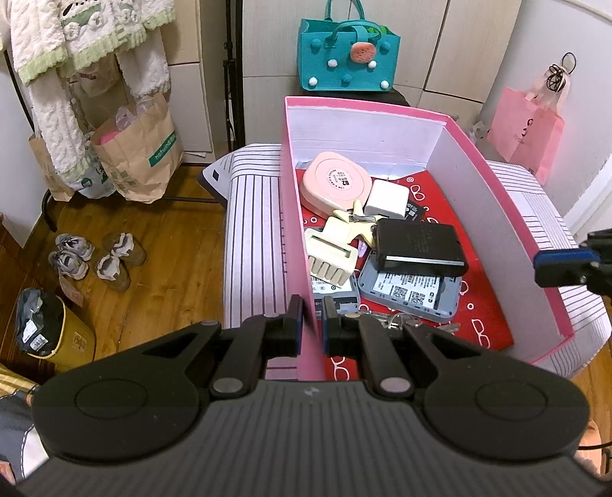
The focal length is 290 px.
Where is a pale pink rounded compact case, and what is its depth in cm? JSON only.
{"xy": [334, 182], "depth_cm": 29.8}
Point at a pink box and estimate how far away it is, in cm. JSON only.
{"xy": [394, 142], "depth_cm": 32.9}
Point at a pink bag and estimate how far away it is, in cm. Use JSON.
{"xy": [528, 125], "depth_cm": 74.1}
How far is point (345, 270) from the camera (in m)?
0.230
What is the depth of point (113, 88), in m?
0.871
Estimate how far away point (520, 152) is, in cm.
79.0
